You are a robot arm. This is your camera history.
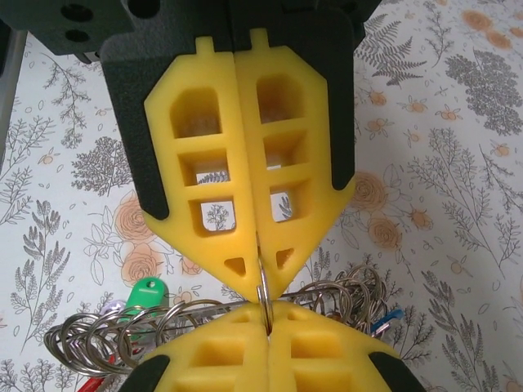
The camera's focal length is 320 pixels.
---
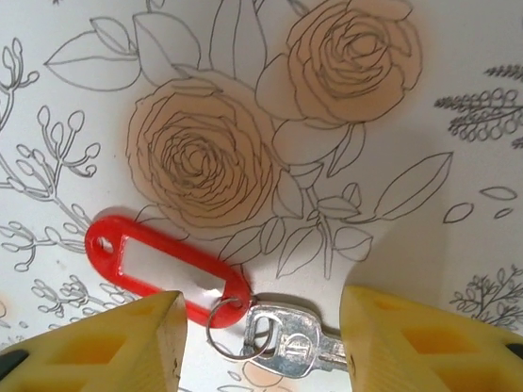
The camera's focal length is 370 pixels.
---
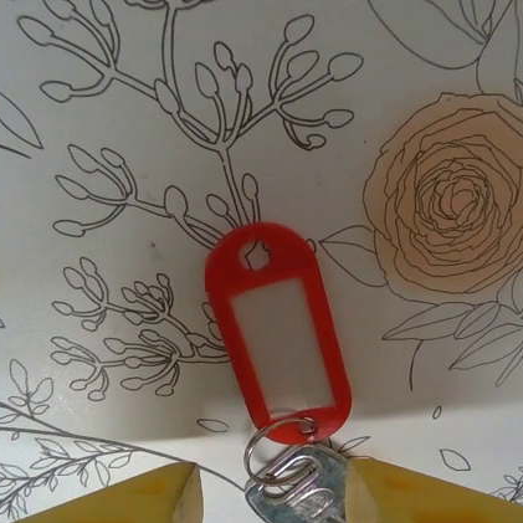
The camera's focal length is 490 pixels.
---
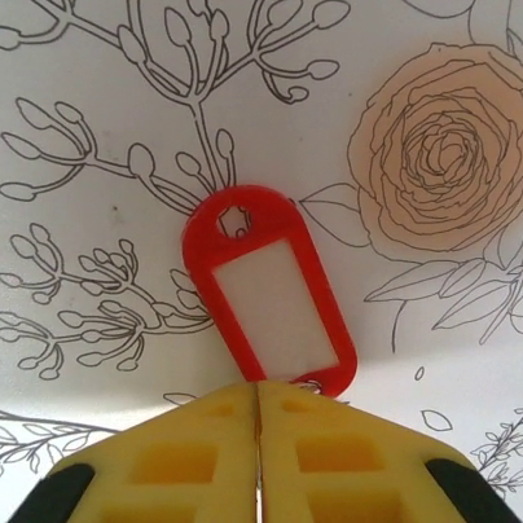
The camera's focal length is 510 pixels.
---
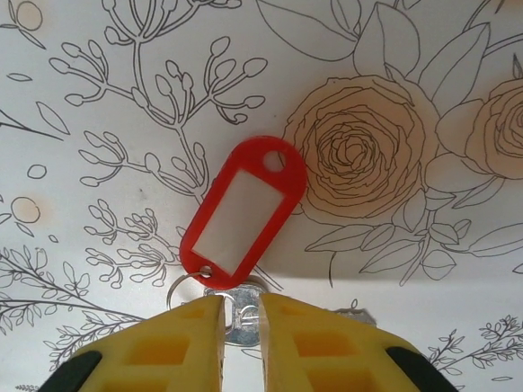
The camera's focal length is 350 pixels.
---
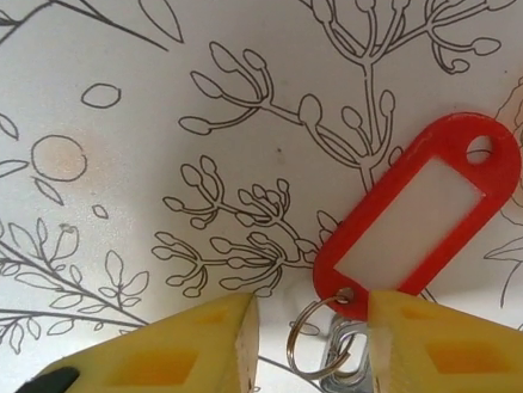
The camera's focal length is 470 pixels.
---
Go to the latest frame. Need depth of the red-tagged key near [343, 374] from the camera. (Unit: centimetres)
10.5 cm.
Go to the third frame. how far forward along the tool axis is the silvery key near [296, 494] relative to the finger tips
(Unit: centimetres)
1.4 cm.
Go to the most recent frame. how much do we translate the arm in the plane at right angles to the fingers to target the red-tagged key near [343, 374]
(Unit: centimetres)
Right: 0.7 cm, down: 2.2 cm.
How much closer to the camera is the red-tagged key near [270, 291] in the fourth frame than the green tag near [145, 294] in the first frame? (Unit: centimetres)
12.9 cm.
